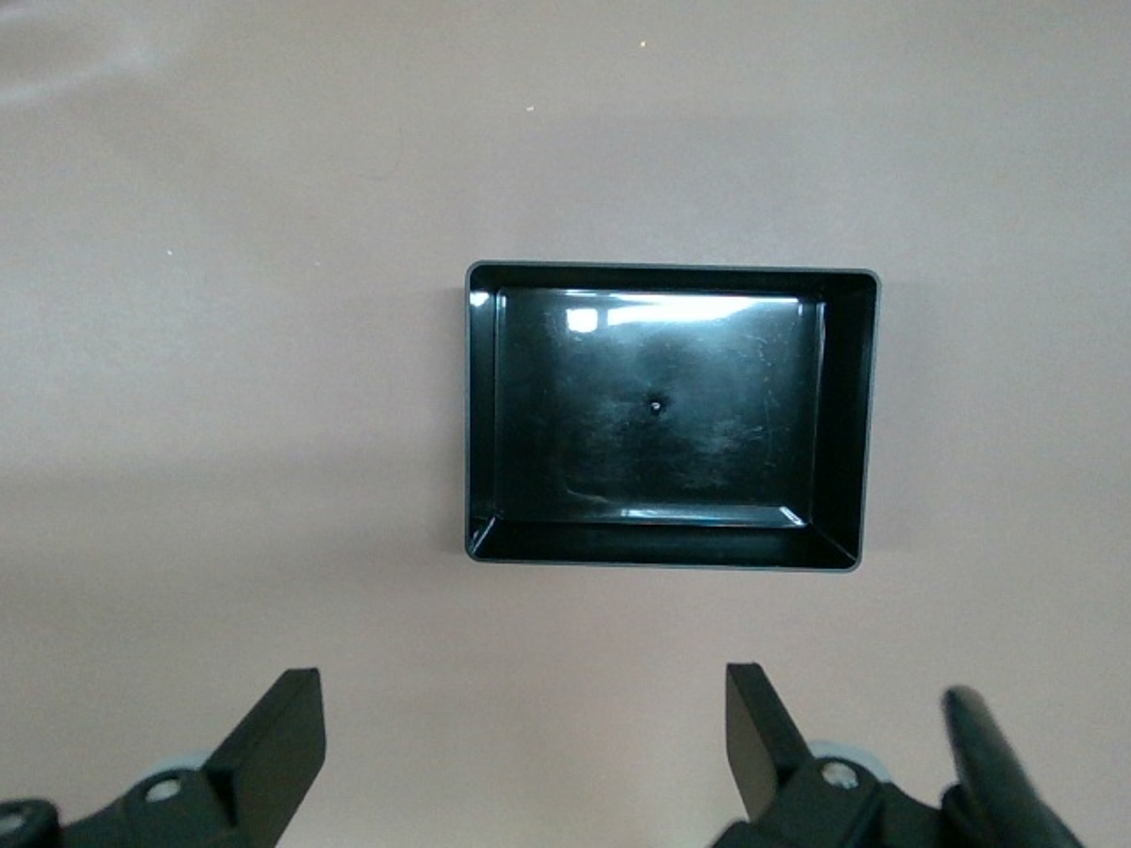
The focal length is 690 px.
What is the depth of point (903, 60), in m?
0.595
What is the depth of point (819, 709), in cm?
66.8
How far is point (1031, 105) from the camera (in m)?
0.595
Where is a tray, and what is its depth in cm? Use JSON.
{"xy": [668, 416], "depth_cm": 64.0}
